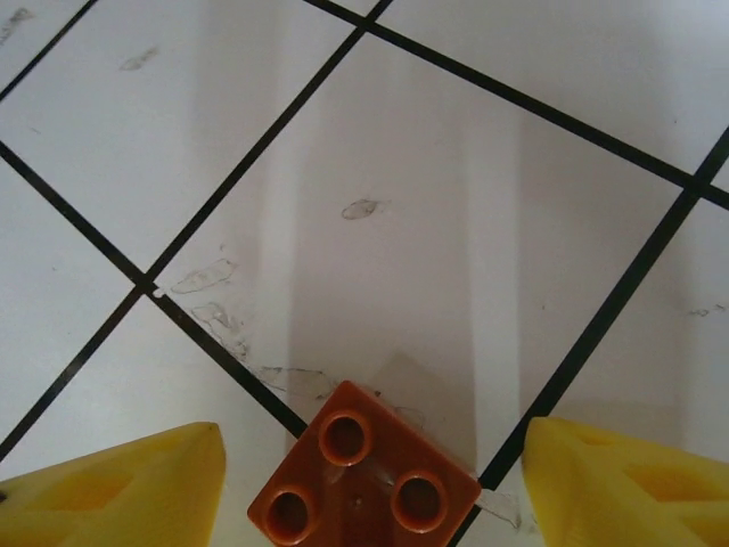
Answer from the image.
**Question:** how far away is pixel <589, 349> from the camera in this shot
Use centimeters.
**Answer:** 9.7 cm.

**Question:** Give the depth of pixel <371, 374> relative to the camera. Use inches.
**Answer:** 4.1 in.

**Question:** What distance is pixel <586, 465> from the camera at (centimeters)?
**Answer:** 6.9 cm.

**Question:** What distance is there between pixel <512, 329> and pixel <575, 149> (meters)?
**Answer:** 0.048 m.

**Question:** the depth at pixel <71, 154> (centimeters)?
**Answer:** 14.5 cm.

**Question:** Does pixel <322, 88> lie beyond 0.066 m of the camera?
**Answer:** Yes.

